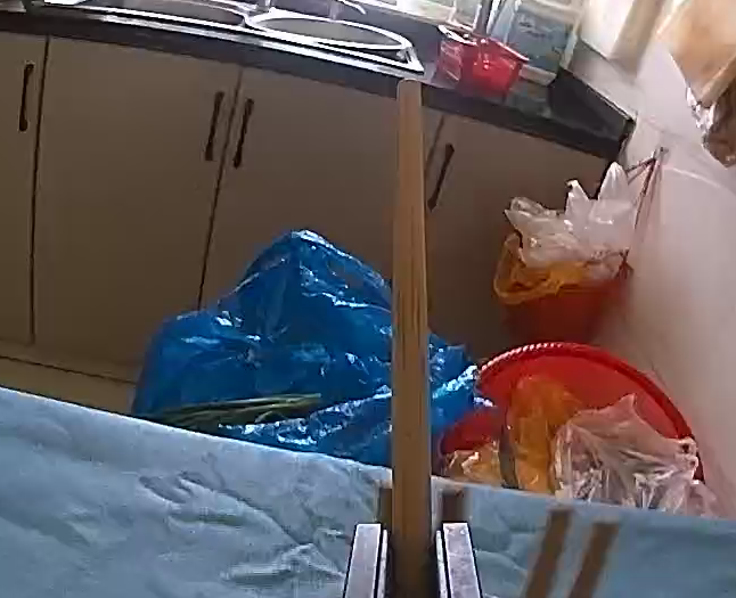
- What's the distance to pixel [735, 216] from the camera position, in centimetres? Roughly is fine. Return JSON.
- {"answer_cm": 87}
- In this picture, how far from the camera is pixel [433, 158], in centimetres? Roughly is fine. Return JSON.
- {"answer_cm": 126}
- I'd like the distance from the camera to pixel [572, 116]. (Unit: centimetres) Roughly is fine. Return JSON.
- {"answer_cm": 130}
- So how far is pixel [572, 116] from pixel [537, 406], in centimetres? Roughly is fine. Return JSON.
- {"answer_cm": 70}
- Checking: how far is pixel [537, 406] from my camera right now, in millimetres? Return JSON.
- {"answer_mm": 830}
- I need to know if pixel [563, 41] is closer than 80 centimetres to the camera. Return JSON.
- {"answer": false}
